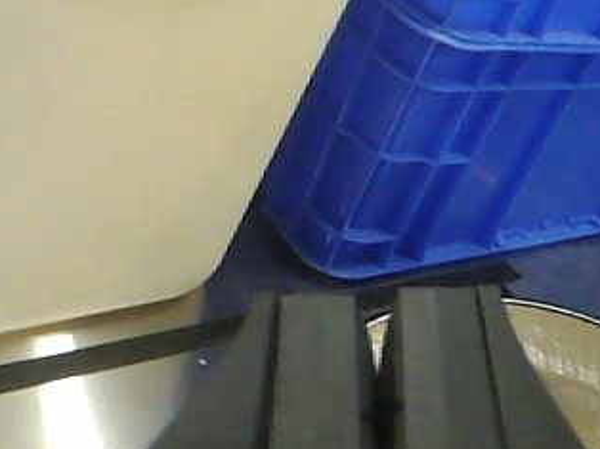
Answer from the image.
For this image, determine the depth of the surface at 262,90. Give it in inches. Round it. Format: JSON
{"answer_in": 15}
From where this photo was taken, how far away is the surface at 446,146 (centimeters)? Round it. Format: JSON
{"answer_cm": 49}
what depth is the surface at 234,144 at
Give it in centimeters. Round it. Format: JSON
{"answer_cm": 40}
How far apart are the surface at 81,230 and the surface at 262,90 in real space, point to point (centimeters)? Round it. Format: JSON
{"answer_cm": 9}
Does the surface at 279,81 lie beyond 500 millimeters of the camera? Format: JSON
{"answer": false}
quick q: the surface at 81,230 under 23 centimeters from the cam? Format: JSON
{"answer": false}
